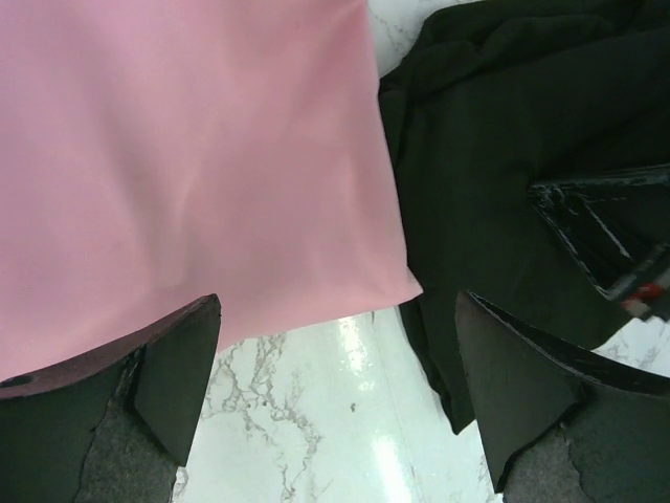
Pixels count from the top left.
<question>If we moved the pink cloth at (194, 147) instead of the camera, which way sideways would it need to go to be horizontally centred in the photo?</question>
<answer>right</answer>
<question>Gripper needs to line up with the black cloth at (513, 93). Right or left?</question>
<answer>right</answer>
